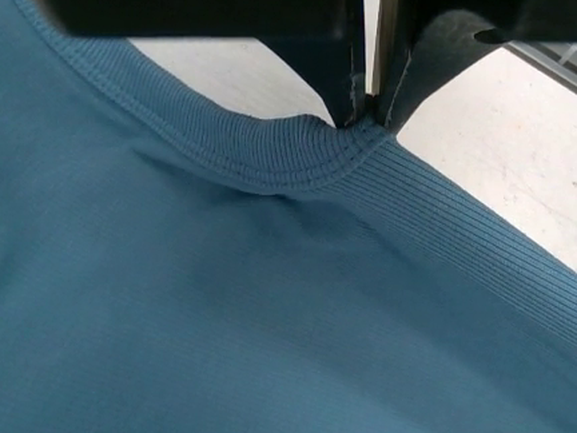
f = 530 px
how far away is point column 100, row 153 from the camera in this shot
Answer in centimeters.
The camera is 17.1 cm from point column 100, row 153.
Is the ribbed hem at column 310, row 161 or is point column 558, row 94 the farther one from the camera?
It would be point column 558, row 94.
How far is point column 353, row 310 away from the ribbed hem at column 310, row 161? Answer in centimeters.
roughly 5.4 cm
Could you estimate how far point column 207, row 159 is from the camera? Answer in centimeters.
Somewhere near 17.4 cm.
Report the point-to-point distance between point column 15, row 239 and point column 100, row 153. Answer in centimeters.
~3.5 cm
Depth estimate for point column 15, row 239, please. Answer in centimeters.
It's roughly 15.6 cm from the lens.
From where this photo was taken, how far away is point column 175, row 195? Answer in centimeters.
It's 17.3 cm away.
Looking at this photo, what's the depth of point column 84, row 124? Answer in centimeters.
17.2 cm, roughly.
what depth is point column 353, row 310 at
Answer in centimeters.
Point column 353, row 310 sits about 17.8 cm away.
